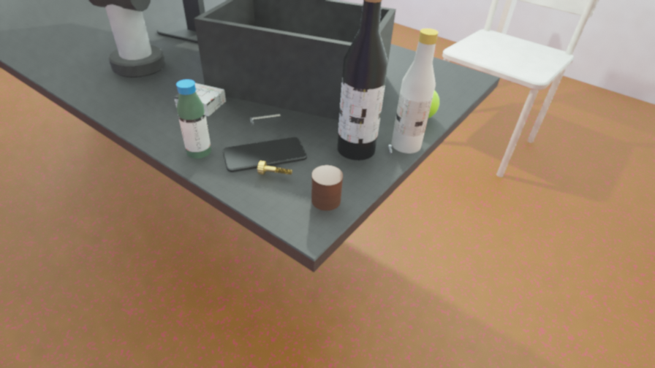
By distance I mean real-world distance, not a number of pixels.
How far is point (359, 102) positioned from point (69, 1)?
4.193 ft

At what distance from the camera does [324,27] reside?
40.78 inches

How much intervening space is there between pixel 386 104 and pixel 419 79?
24.4cm

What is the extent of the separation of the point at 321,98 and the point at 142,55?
479 mm

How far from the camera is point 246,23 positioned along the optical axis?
1048 millimetres

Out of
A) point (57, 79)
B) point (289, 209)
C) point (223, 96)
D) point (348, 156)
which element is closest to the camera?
point (289, 209)

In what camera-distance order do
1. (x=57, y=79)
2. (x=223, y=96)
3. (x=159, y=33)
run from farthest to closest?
(x=159, y=33), (x=57, y=79), (x=223, y=96)

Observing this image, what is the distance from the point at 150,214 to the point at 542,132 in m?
1.941

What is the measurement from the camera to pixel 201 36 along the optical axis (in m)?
0.878

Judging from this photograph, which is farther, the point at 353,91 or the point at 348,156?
the point at 348,156

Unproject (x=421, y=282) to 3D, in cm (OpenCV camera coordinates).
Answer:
(31.7, 33.5, 138.2)

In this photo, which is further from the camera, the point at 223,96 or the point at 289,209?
the point at 223,96

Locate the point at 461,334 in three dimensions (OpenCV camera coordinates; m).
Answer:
(0.407, 0.458, 1.243)

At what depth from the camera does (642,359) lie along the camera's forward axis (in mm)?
1207

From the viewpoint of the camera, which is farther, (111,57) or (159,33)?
(159,33)

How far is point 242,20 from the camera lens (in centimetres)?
102.4

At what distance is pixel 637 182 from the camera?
186.1 cm

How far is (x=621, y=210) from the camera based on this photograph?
170.7 cm

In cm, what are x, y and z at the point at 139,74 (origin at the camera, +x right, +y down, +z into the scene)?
(-46.1, -26.9, 100.2)

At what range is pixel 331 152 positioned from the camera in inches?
31.71

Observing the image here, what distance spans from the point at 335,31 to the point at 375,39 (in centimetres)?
41.1

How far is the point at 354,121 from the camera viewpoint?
735 millimetres

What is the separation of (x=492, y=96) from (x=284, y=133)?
1.962m
